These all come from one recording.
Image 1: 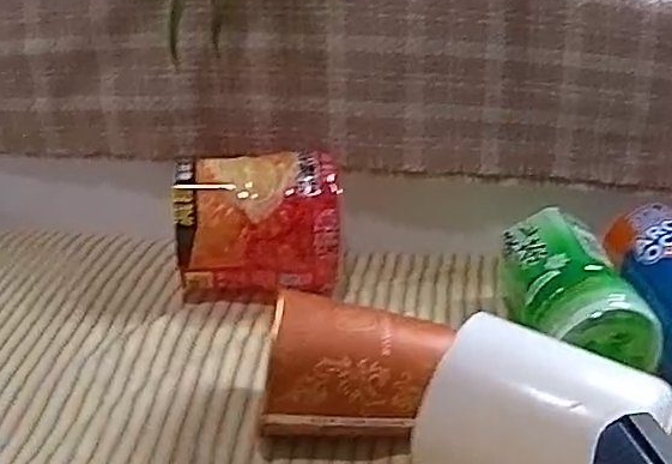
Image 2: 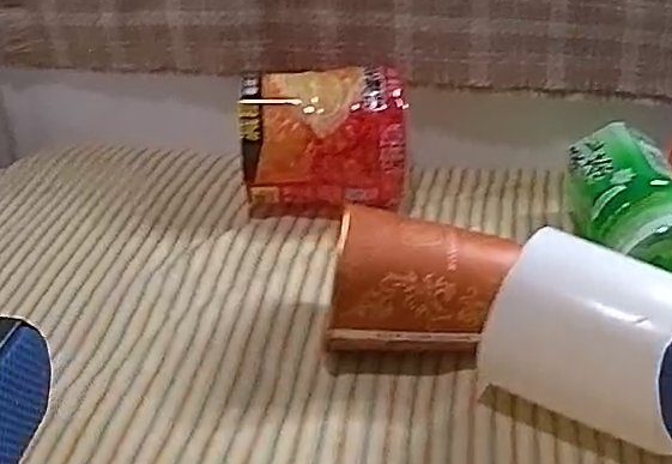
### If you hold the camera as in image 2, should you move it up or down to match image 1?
Up

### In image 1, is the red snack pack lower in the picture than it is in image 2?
Yes

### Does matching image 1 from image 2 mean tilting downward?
No

